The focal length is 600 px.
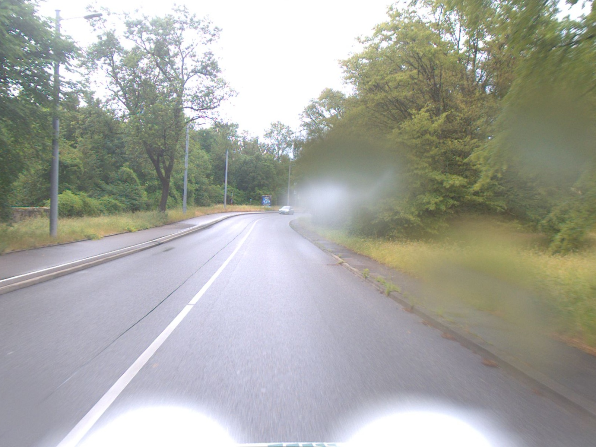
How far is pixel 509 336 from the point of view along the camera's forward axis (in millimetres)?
8092

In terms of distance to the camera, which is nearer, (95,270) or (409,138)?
(95,270)

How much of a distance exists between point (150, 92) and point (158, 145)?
426 centimetres

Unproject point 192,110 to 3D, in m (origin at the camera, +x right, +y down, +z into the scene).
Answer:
(-8.35, -8.55, 47.38)

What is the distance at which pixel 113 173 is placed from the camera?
5799cm

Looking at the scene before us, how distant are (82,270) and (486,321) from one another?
34.9ft

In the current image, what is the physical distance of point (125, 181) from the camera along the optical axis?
58.9 meters

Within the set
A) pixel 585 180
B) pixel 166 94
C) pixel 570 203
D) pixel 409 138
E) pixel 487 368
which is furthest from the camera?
pixel 166 94

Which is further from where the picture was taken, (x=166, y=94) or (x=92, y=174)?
(x=92, y=174)

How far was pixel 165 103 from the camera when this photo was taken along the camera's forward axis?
47.9m

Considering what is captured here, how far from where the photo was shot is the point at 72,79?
20.5m

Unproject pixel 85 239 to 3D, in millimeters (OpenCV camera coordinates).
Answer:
(-9097, 641, 25471)

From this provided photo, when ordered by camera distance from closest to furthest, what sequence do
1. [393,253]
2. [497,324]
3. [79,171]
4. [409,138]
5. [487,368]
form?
[487,368] < [497,324] < [393,253] < [409,138] < [79,171]

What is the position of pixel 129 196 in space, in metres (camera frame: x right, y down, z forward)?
(-16.32, -2.54, 57.73)

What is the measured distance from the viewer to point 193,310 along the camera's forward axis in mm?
9994

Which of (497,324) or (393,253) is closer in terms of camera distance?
(497,324)

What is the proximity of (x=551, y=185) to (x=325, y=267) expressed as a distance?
12.1 m

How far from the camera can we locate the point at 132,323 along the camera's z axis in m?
8.58

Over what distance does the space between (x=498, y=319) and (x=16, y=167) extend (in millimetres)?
18873

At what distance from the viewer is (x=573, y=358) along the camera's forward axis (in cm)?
680

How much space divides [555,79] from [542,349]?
4666mm

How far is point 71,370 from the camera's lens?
594cm

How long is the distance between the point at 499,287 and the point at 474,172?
19.7 metres
